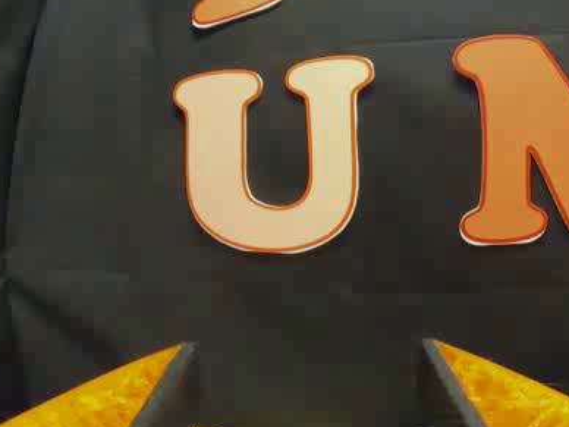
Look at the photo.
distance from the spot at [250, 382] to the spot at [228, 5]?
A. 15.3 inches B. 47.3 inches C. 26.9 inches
C.
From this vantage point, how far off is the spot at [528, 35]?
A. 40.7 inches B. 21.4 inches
B.
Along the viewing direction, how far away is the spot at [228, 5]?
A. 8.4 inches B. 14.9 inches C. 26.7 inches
C.
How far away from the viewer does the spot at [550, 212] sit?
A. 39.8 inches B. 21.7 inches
B.
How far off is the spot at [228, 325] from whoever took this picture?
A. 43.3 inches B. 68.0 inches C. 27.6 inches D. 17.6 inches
C.
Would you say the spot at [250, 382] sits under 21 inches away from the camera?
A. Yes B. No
B.
